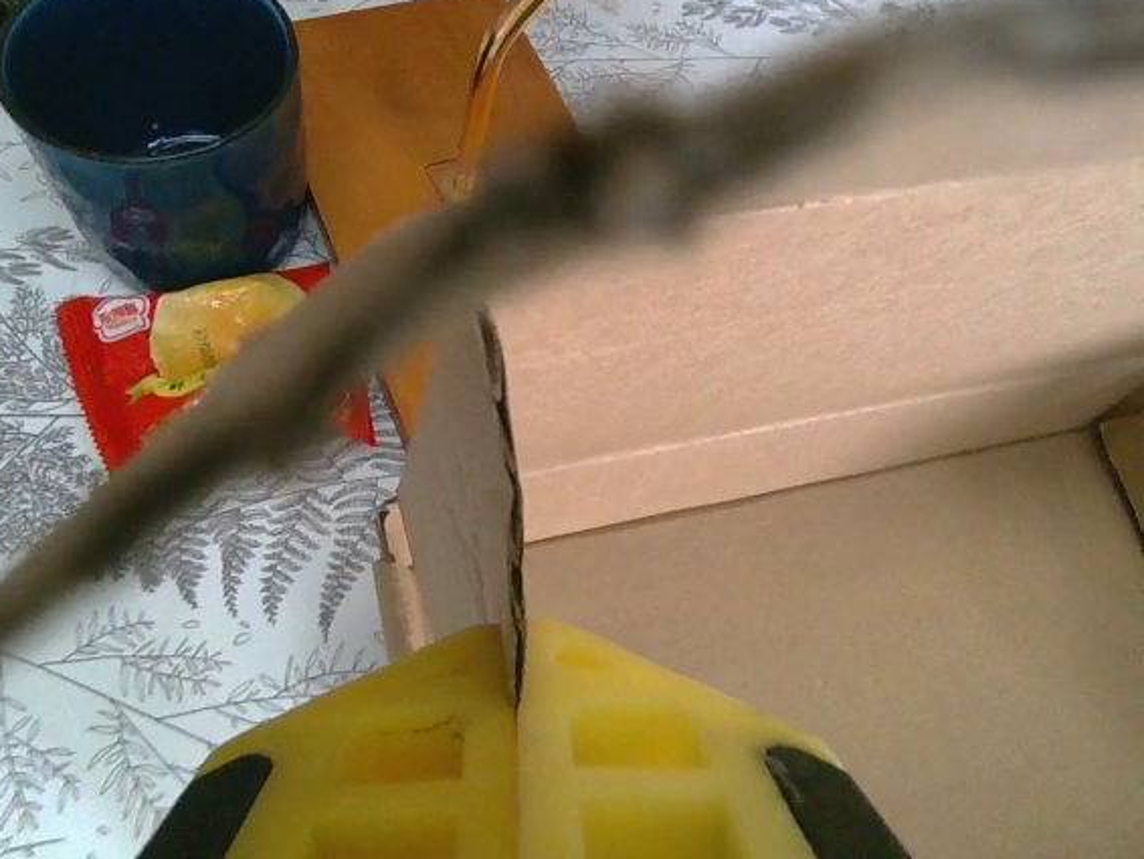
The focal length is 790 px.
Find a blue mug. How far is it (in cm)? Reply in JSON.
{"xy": [144, 69], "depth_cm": 27.8}
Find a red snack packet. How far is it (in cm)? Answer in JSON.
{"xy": [144, 354], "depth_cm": 26.5}
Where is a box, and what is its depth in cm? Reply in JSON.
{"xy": [813, 455], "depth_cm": 25.7}
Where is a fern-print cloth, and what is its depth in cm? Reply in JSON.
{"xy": [59, 756], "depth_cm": 23.0}
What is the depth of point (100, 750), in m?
0.232
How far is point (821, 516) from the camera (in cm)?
27.6
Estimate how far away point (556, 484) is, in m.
0.227
